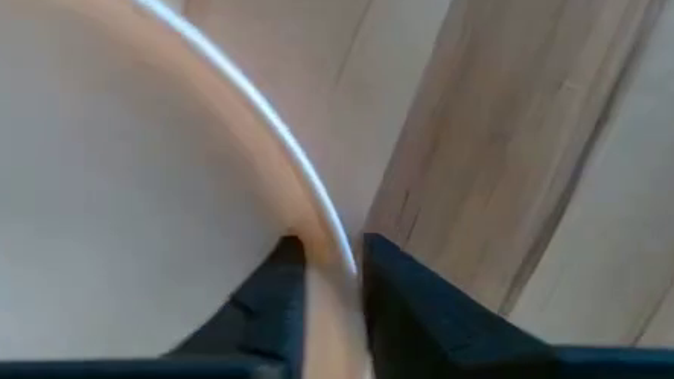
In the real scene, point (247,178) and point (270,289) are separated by 3.6 cm, point to point.
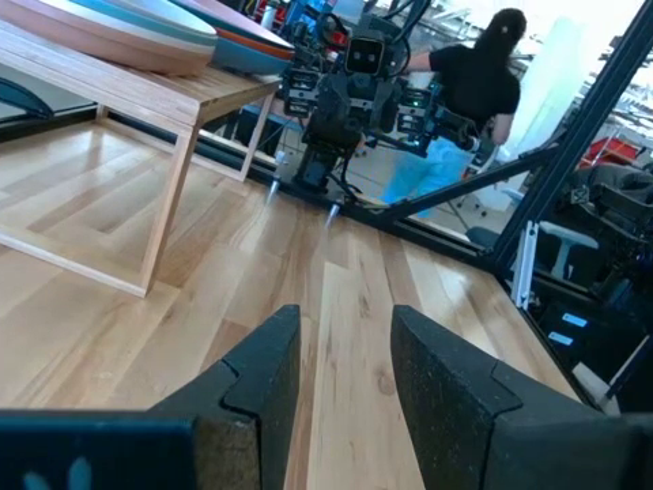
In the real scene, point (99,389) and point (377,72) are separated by 47.4 cm, point to point.
